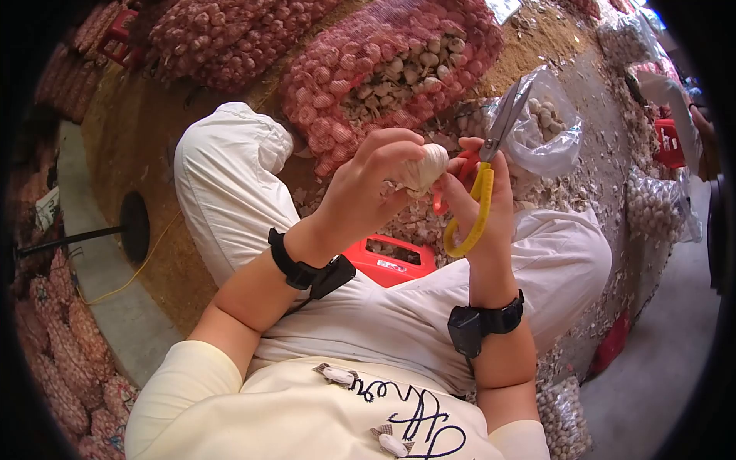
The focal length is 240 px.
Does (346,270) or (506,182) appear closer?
(506,182)

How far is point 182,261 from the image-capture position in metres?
0.835

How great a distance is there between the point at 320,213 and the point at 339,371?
0.157 meters

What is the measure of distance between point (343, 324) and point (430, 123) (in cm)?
65.8

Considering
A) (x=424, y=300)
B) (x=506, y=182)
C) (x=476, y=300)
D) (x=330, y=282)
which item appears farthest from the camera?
(x=424, y=300)

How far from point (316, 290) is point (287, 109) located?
1.714 ft

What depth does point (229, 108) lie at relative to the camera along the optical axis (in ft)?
1.343

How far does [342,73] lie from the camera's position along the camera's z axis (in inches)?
19.45

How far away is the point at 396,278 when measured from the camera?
0.432 meters

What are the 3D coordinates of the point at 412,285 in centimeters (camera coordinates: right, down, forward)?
(7.1, 8.9, 37.2)

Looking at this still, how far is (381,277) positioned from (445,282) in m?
0.120

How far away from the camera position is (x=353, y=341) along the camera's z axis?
28.1cm

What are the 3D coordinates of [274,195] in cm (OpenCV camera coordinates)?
(-16.1, -6.0, 38.4)

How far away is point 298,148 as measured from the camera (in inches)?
26.68

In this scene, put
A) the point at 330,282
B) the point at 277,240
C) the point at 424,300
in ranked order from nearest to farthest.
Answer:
the point at 277,240
the point at 330,282
the point at 424,300

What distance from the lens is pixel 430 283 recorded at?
1.203ft

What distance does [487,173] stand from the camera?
189mm

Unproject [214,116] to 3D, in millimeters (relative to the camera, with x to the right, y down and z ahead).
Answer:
(-309, -232, 365)

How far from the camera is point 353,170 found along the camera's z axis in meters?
0.213

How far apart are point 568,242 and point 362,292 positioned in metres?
0.344

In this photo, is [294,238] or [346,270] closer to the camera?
[294,238]

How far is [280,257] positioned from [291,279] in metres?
0.029

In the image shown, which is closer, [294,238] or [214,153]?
[294,238]
